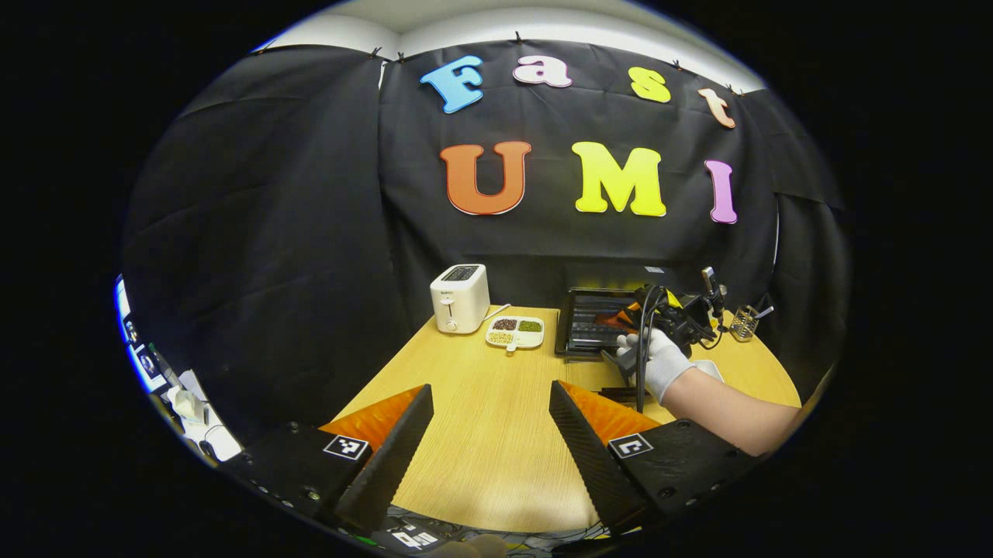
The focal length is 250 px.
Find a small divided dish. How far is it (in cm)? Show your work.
Position in the image: (515, 332)
Endpoints: (486, 333), (544, 334)
Apparent size = √((544 − 486)² + (334 − 333)²) = 58 px
True size ≈ 14.7 cm
Distance from the camera = focal length × true size / apparent size = 250 × 14.7 / 58 = 63.4 cm
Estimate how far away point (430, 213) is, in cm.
77.9
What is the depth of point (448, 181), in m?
0.748
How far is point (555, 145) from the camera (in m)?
0.671
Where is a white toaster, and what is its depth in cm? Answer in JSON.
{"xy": [460, 287], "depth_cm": 59.6}
